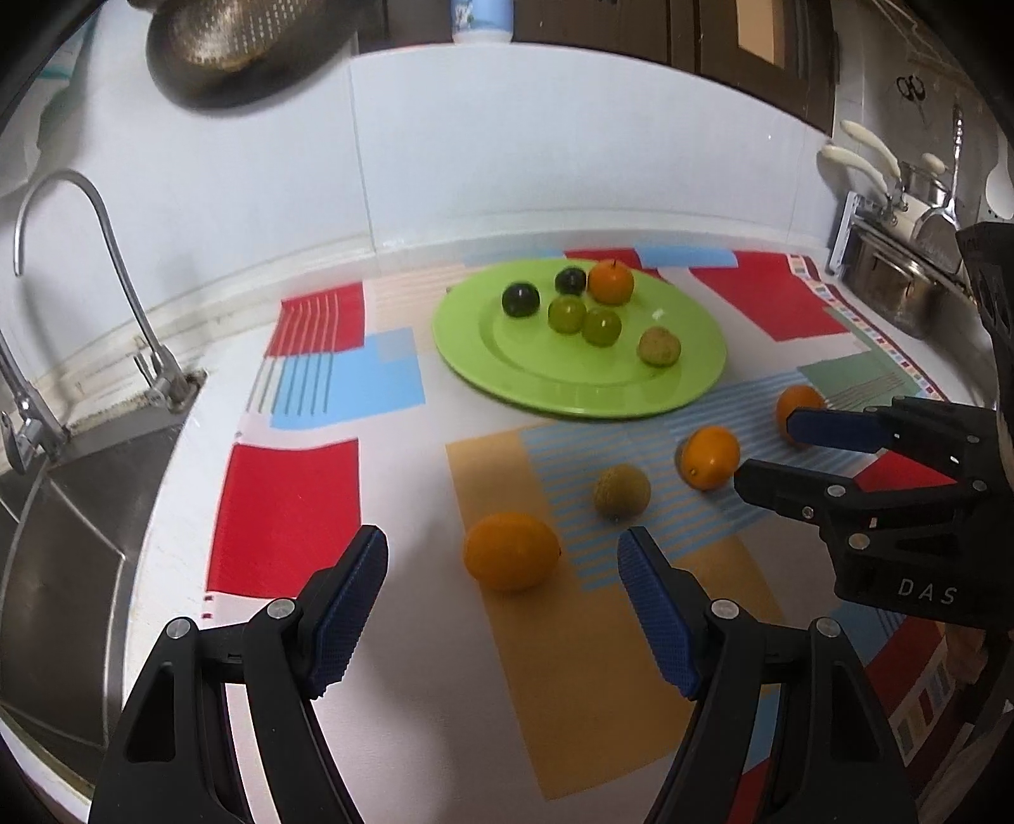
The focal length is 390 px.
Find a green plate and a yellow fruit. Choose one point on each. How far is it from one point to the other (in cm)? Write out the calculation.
Green plate: pixel (515, 359), depth ≈ 25.9 cm
Yellow fruit: pixel (621, 496), depth ≈ 16.4 cm
Gap in the image plane ≈ 8.8 cm
Depth gap = 25.9 - 16.4 = 9.5 cm
Total distance = √(gap in the image plane² + depth gap²) = √(8.8² + 9.5²) = 12.9 cm
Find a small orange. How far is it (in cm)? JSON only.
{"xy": [709, 456], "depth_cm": 17.1}
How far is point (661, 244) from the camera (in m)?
0.391
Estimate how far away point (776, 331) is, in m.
0.303
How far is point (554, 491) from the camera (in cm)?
19.0
